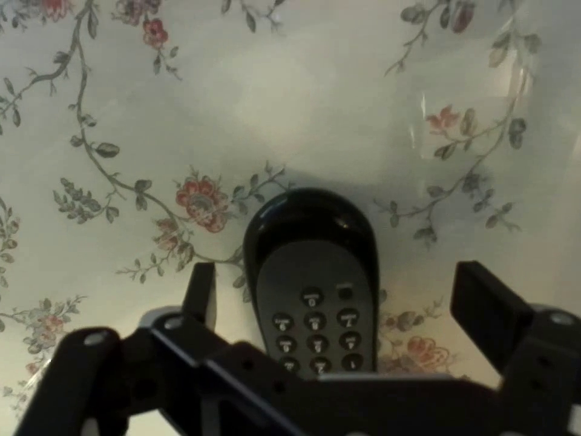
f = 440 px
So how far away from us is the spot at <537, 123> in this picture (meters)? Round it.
0.17

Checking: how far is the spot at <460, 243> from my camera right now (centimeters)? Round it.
19

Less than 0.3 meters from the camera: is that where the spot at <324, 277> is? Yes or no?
Yes

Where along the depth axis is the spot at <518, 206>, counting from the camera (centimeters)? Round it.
18

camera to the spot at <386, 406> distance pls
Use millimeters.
90

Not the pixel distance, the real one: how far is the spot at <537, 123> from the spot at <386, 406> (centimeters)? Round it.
13

